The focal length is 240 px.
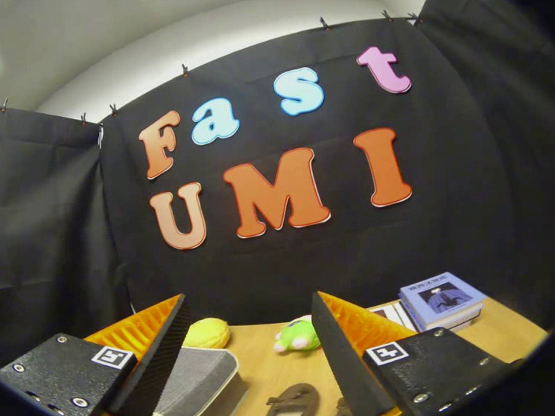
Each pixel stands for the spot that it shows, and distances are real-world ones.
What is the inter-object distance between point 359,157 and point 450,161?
1.255 feet

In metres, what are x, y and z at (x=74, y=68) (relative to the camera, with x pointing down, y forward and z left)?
(-1.724, 1.495, 2.157)

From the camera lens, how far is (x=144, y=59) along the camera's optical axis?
1.575m

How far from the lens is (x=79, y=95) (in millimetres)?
1610

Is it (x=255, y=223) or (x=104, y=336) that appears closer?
(x=104, y=336)

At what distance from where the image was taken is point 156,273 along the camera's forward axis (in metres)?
1.017

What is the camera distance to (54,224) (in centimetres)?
76.5

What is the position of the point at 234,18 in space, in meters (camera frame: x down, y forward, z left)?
(-1.905, 1.494, 0.317)

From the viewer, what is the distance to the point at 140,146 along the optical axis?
112.3 cm

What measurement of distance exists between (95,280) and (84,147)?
913mm

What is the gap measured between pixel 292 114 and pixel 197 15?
81.23 inches

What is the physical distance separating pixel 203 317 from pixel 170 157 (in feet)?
2.838

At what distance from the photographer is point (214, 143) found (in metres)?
1.003

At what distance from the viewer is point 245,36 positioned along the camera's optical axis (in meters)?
1.434

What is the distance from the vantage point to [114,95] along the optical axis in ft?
4.858

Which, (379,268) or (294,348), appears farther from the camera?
(379,268)

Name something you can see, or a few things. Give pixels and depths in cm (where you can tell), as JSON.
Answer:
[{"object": "storage box", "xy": [195, 382]}, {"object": "black cloth wall", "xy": [13, 215]}, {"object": "small green plush toy", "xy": [297, 336], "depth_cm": 51.9}, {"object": "wooden counter", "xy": [255, 363], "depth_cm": 53.6}]

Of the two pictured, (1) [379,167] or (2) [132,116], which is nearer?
(1) [379,167]
